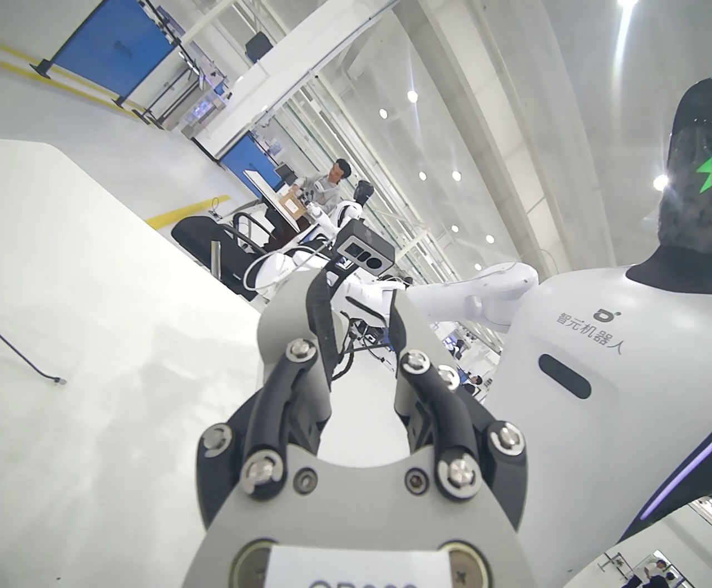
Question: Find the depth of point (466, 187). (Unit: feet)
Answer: 17.3 feet

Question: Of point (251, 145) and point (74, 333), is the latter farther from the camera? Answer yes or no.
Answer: no

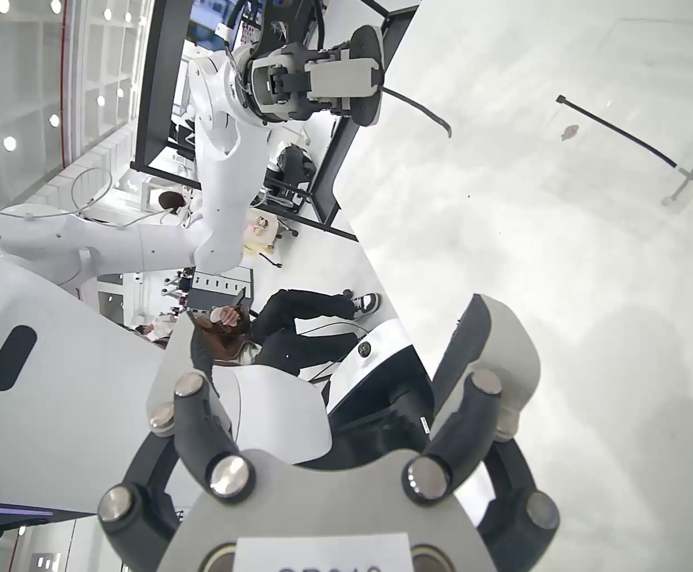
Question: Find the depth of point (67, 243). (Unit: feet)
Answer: 1.2 feet

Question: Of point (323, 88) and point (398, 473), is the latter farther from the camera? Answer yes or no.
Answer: no

